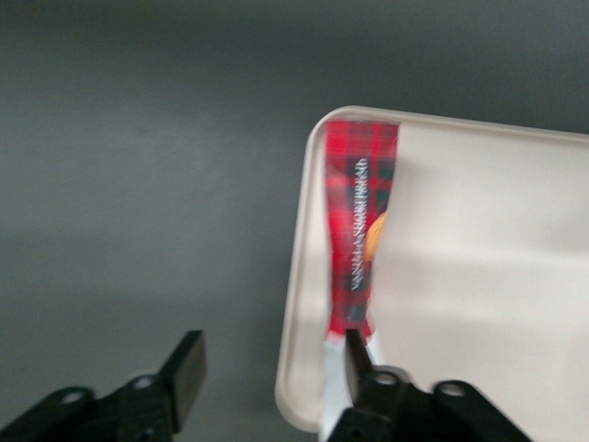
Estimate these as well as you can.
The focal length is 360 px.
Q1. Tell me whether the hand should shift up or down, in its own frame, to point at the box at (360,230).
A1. up

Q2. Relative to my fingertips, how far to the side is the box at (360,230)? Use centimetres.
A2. right: 4.6 centimetres

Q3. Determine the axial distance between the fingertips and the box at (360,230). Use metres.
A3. 0.032 metres

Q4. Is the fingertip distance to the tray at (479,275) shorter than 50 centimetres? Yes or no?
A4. yes

